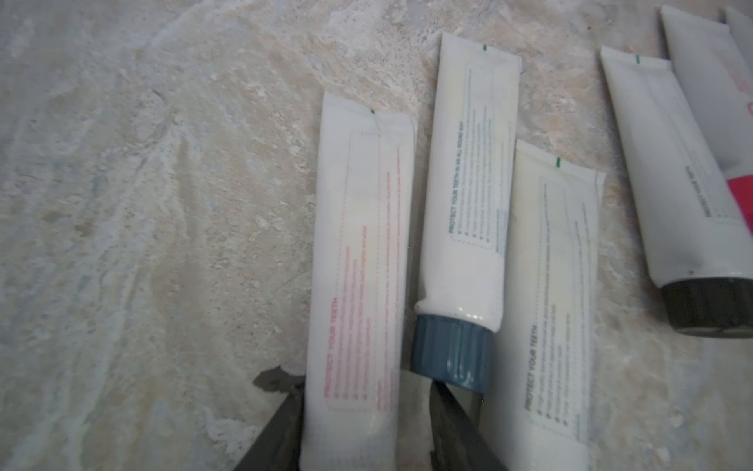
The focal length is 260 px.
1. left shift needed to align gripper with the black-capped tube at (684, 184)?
No
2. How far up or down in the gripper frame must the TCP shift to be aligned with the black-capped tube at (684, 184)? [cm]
You'd move 5.2cm up.
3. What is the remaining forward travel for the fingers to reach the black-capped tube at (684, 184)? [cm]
6.0cm or so.
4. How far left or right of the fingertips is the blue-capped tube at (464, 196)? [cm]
About 3.8cm to the right.
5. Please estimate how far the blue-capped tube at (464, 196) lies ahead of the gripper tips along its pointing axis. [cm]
4.2cm forward.
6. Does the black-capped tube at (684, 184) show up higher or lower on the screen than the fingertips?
In the image, the black-capped tube at (684, 184) appears higher than the fingertips.
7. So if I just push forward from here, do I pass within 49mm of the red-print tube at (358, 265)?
Yes
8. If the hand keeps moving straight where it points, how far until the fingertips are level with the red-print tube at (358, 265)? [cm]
About 1.5cm along the axis.
